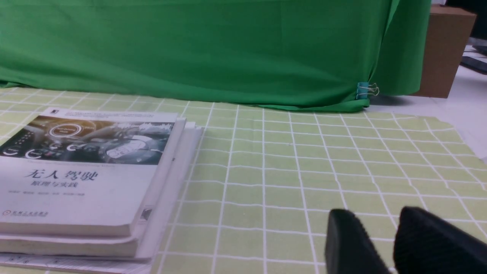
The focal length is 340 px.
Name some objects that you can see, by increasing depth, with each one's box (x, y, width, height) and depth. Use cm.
white book: [0, 123, 201, 137], 31.9 cm
white book: [0, 108, 186, 129], 36.9 cm
green cloth: [0, 0, 430, 112], 59.0 cm
binder clip: [356, 82, 24, 18], 61.3 cm
brown cardboard box: [412, 5, 64, 93], 61.8 cm

